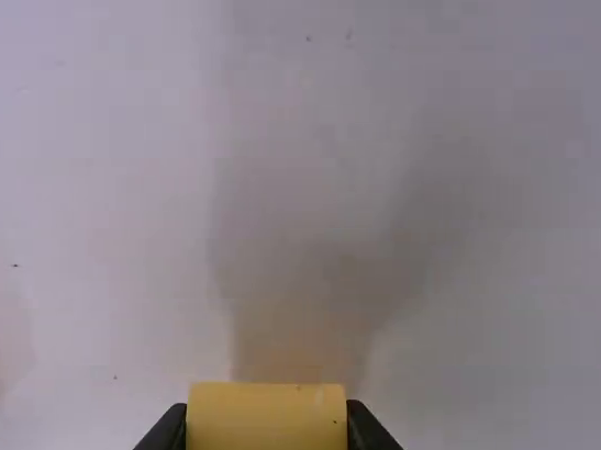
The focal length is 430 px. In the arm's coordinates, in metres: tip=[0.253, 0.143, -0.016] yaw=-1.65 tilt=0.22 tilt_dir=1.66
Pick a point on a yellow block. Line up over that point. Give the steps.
Yellow block: pixel (267, 445)
Spot straight below the gripper: (271, 426)
Error right in the picture ≈ 0.002 m
Error up in the picture ≈ 0.006 m, ignoring height (the point only appears below the landing spot because of the viewpoint)
Picture right, in the arm's axes = (cos(yaw), sin(yaw)) = (cos(-1.65), sin(-1.65)) = (-0.079, -0.997)
Picture up, in the arm's axes = (-sin(yaw), cos(yaw)) = (0.997, -0.079)
Move = error right × picture right + error up × picture up = 0.002 × (-0.079, -0.997) + 0.006 × (0.997, -0.079) = (0.006, -0.002) m
Target = tip + move = (0.253, 0.143) + (0.006, -0.002) = (0.259, 0.141) m
Length of the move = √(0.006² + (-0.002)²) = 0.006 m
Lined up before the move (within 0.02 m)? 0.006 < 0.02, so yes
